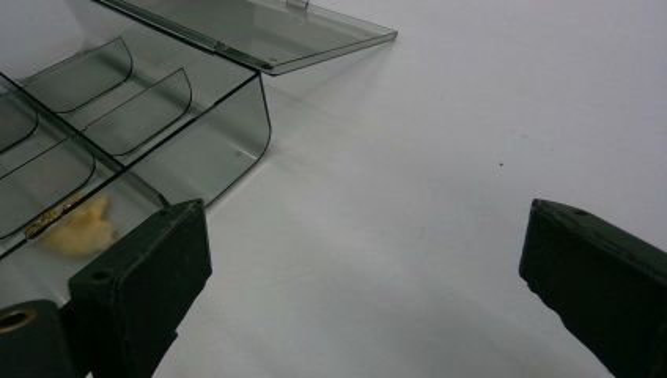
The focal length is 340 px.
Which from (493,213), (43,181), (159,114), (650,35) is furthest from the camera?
(650,35)

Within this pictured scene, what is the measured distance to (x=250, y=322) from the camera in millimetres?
123

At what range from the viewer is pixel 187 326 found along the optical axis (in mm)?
123

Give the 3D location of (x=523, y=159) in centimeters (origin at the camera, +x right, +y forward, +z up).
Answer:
(9.1, 16.4, 1.4)

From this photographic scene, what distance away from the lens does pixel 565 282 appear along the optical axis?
7.6cm

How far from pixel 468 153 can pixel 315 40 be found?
13.6 centimetres

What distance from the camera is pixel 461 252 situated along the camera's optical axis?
13.6 cm

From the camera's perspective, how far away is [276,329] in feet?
0.40

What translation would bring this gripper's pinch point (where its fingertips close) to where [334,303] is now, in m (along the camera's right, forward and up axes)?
(-0.008, 0.014, -0.036)

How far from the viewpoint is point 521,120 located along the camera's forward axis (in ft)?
0.59

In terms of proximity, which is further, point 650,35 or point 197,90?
point 650,35

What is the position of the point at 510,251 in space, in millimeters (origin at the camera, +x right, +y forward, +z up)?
(71, 135, -25)

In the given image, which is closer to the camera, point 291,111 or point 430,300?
point 430,300

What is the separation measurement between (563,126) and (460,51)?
0.270 feet

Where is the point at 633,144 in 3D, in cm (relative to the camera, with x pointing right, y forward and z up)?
(14.7, 16.6, 2.2)

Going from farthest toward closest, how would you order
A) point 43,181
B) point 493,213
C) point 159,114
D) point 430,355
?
point 159,114 → point 43,181 → point 493,213 → point 430,355

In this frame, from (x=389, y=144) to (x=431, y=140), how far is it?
2.2 cm

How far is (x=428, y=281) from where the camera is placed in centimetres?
12.9

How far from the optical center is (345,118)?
187mm

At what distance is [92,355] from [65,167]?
0.520 ft

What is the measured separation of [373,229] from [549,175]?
8.7 cm

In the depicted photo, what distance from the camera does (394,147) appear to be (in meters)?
0.17

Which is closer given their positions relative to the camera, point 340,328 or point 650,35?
point 340,328

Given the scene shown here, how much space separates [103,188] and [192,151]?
4.3 centimetres

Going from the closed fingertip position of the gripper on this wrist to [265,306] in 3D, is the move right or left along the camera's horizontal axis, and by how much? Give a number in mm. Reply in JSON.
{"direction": "left", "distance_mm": 34}

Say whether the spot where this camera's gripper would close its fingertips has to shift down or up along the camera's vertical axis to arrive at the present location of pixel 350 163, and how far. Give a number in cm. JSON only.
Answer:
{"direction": "up", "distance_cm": 1.9}

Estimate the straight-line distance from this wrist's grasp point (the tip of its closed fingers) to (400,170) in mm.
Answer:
58
